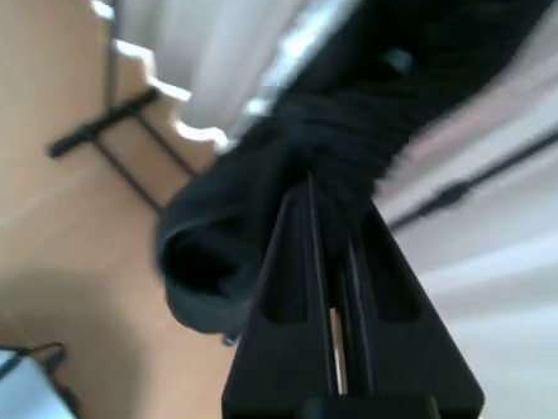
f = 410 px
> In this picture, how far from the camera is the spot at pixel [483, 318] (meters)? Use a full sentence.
The depth of the spot at pixel [483, 318] is 1.105 m.
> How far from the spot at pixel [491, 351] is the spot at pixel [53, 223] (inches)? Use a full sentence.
The segment joining the spot at pixel [53, 223] and the spot at pixel [491, 351] has a length of 52.2 in.
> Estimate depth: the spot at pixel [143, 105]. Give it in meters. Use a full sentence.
The estimated depth of the spot at pixel [143, 105] from the camera is 1.410 m.
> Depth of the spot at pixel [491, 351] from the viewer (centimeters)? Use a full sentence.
The distance between the lens and the spot at pixel [491, 351] is 117.7 cm.
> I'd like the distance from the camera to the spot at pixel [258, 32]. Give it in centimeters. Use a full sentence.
In camera coordinates, the spot at pixel [258, 32] has a depth of 104.5 cm.
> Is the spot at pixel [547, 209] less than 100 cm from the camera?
Yes.
